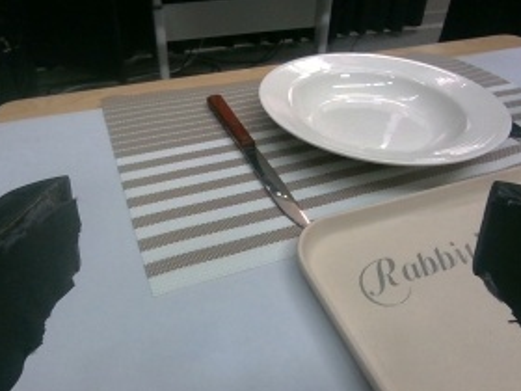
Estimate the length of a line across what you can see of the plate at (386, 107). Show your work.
Real size ≈ 20.7 cm
Opposite edges: (259, 91), (511, 127)
Apparent size = √((511 - 259)² + (127 - 91)²) = 255 px
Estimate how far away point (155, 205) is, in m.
0.295
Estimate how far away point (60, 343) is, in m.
0.209
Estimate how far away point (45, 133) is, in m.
0.376
